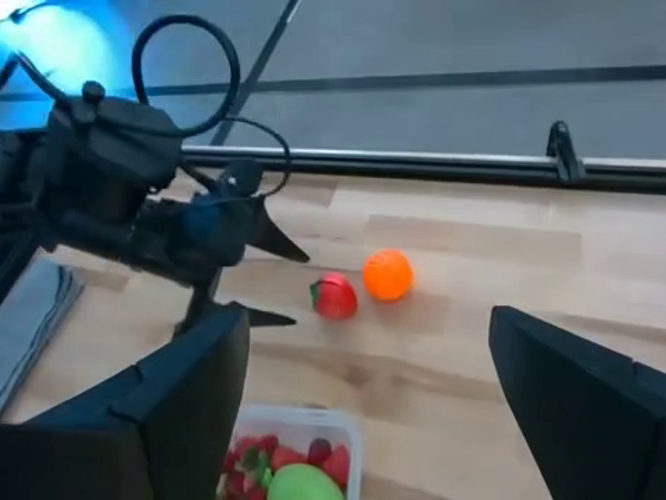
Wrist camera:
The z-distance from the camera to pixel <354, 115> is 78 in.
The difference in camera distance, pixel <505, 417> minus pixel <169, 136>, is 3 in.
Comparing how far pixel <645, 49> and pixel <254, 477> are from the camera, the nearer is pixel <254, 477>.
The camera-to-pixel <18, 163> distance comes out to 12 in.
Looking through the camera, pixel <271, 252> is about 17 in away.
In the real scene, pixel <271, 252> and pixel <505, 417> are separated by 10 in, point to point.
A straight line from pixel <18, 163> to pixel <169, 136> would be 4 in long.
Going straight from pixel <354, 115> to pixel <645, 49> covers 46 in.
